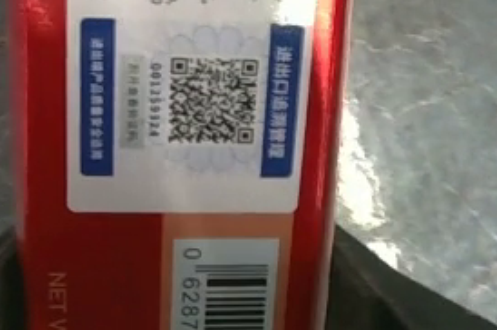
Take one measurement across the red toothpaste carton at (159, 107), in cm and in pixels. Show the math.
Real span ≈ 4.9 cm
Edges: (13, 107), (338, 107)
Span in pixels = 338 - 13 = 325 px
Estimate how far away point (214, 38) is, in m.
0.104
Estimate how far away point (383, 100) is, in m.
0.152
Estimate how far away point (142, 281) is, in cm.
11.4
